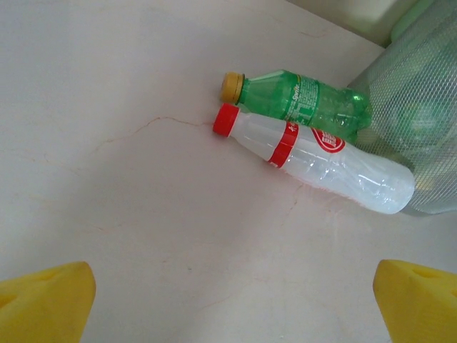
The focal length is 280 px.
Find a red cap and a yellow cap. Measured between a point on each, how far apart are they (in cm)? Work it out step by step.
Red cap: pixel (226, 120), depth: about 26.1 cm
Yellow cap: pixel (232, 87), depth: about 27.9 cm
Offset in the image plane: about 3.7 cm
Depth offset = 27.9 - 26.1 = 1.8 cm
Distance = sqrt(offset in the image plane^2 + depth offset^2) = sqrt(3.7^2 + 1.8^2) = 4.1 cm
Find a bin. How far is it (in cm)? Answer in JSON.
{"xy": [421, 128], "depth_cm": 27.0}
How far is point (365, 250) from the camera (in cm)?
29.7
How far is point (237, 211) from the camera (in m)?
0.253
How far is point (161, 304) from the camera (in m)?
0.198
